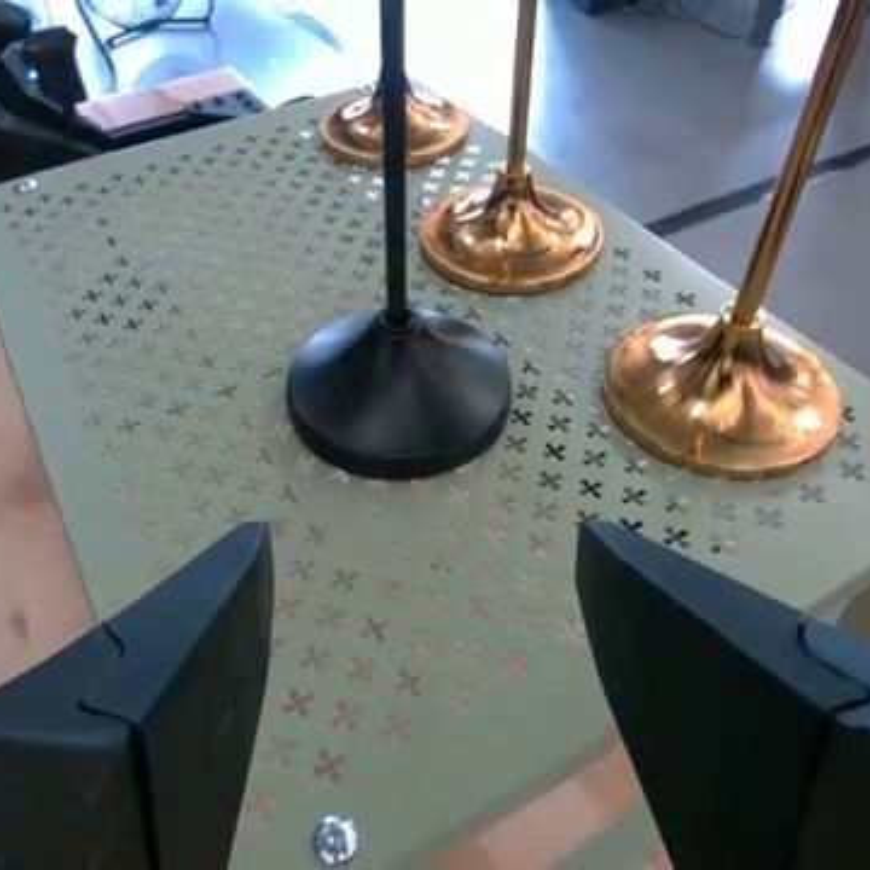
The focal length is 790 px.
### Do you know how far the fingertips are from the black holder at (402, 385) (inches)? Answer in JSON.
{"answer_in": 4.5}

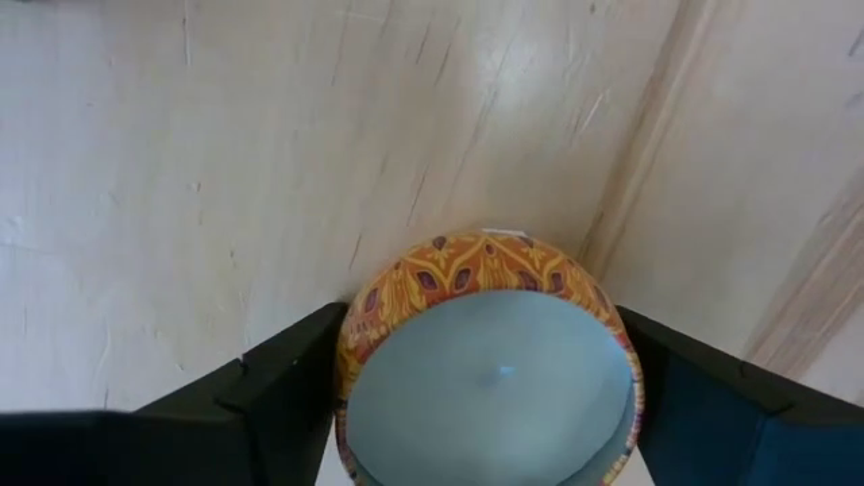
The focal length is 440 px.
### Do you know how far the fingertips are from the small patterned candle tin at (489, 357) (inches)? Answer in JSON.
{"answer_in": 1.1}

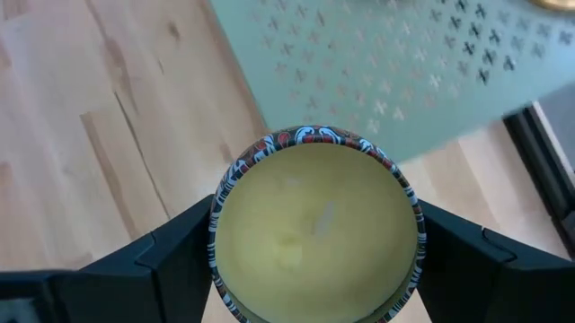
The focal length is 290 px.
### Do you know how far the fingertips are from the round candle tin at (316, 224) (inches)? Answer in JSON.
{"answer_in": 0.8}

